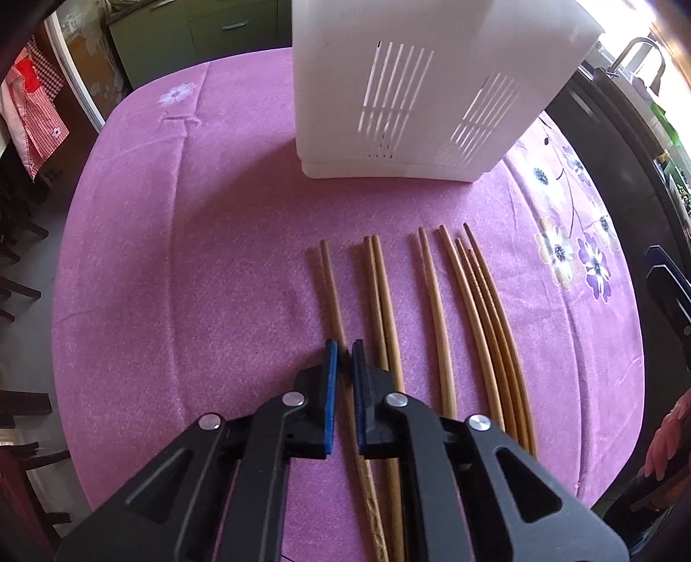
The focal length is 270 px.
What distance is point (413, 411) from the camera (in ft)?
0.241

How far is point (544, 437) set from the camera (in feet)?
0.407

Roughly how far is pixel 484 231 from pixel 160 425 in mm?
236

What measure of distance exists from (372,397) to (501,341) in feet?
0.333

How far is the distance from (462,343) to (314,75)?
0.153 metres

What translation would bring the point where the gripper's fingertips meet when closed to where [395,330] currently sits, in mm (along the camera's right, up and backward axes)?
(28, 11, -3)

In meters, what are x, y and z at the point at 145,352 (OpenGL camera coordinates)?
(-0.111, -0.039, -0.116)

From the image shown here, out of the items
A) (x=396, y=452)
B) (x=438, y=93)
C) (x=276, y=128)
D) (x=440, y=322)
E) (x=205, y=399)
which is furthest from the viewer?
(x=276, y=128)

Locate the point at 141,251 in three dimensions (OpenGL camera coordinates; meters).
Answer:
(-0.127, 0.020, -0.132)

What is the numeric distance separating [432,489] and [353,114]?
14.2cm

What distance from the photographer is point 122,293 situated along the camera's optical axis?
123 mm

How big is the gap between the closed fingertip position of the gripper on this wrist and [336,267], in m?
0.045

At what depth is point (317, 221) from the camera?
0.150 meters

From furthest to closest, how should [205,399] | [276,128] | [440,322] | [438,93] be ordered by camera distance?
[276,128], [440,322], [205,399], [438,93]

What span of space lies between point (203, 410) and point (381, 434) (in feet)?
0.317

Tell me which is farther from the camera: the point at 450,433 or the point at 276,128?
the point at 276,128

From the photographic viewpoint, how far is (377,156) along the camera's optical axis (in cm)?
14.0

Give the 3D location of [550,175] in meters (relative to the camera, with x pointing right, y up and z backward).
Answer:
(0.220, 0.114, -0.199)

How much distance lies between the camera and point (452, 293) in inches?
5.75

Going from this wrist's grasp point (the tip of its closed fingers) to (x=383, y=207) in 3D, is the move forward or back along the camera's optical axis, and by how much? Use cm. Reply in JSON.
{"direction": "forward", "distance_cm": 2.7}

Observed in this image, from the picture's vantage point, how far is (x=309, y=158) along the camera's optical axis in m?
0.138

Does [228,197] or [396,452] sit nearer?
[396,452]

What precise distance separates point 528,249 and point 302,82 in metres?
0.185

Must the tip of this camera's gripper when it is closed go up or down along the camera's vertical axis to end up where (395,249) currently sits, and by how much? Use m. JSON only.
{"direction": "up", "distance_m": 0.054}

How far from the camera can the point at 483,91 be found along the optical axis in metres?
0.088

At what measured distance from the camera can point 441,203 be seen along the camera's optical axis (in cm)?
16.4
